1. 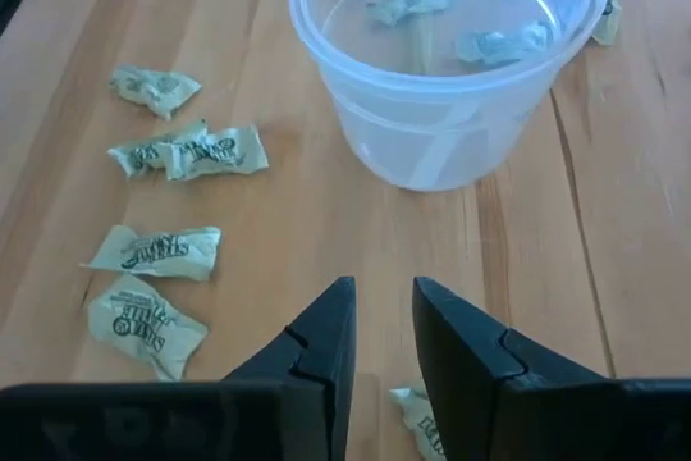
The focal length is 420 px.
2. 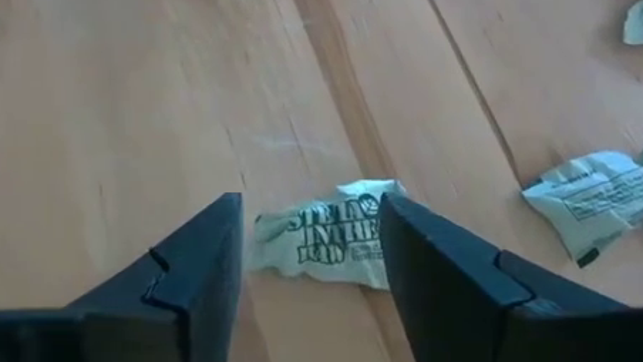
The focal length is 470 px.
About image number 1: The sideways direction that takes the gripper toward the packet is left.
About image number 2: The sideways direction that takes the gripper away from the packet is left.
